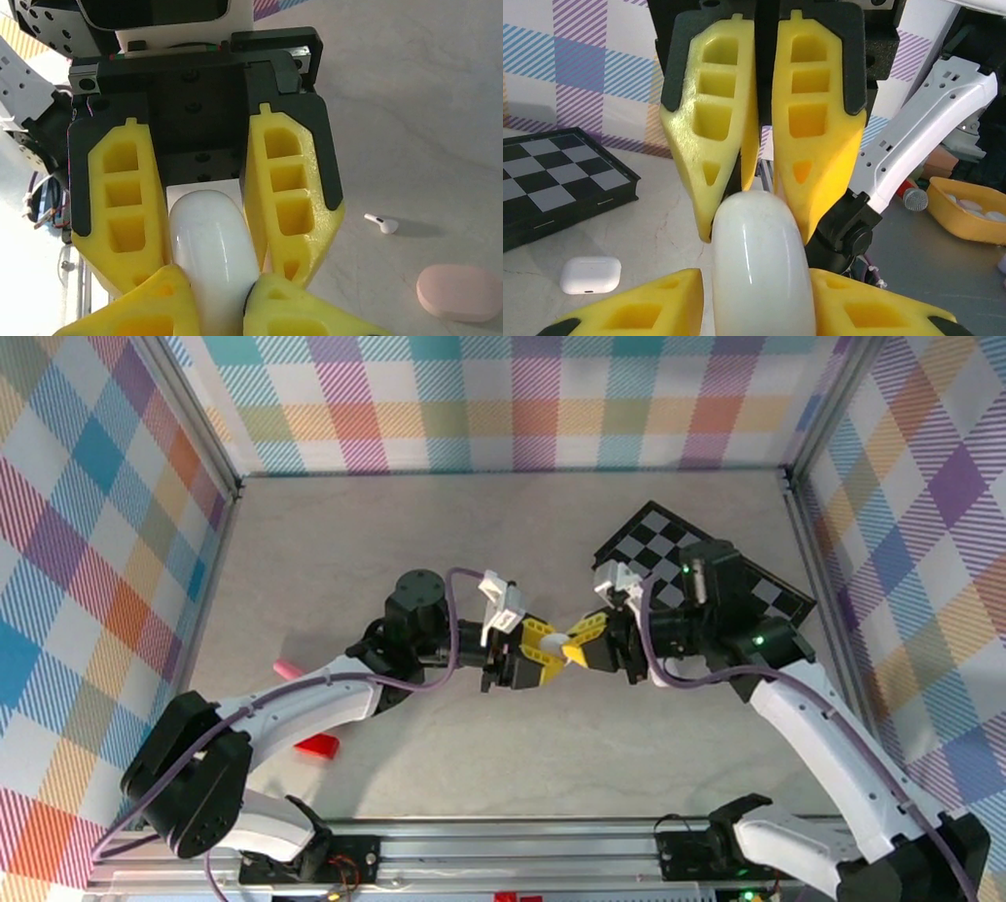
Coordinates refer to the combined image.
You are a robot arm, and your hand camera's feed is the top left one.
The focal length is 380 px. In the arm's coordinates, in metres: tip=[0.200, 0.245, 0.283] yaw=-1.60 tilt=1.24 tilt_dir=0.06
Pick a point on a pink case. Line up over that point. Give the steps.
Pink case: pixel (460, 292)
Spot straight below the gripper: (221, 296)
Gap right in the image ≈ 0.131 m
Gap up in the image ≈ 0.088 m
Image right, in the arm's axes = (cos(yaw), sin(yaw)) = (cos(-1.60), sin(-1.60)) = (-0.029, -1.000)
Image up, in the arm's axes = (-sin(yaw), cos(yaw)) = (1.000, -0.029)
Move = gap right * image right + gap up * image up = 0.131 * (-0.029, -1.000) + 0.088 * (1.000, -0.029) = (0.084, -0.134) m
Goal = tip + move = (0.200, 0.245) + (0.084, -0.134) = (0.284, 0.111) m
Length of the move = sqrt(0.084^2 + (-0.134)^2) = 0.158 m
Lined up before the move (within 0.02 m)? 0.158 >= 0.02, so no
